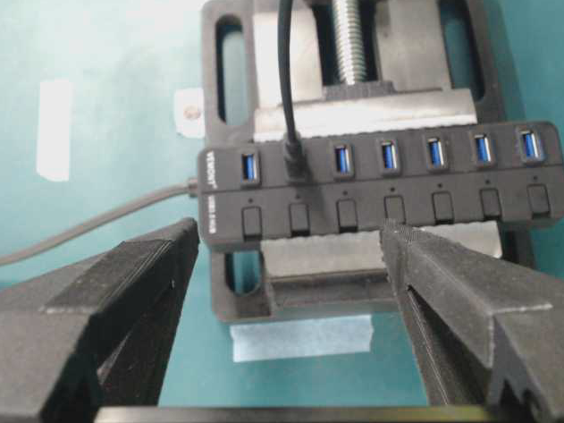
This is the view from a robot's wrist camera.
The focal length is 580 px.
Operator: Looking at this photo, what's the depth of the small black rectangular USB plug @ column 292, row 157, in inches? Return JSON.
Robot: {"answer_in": 9.4}
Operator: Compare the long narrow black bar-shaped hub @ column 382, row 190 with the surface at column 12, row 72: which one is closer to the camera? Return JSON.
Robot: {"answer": "long narrow black bar-shaped hub @ column 382, row 190"}
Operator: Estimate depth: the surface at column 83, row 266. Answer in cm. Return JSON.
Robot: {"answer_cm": 10.8}
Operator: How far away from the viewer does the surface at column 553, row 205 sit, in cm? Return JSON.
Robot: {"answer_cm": 24.8}
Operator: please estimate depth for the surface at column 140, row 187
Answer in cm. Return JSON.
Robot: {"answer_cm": 32.0}
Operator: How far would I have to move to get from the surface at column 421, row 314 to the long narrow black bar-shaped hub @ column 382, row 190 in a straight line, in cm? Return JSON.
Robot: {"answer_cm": 12.6}
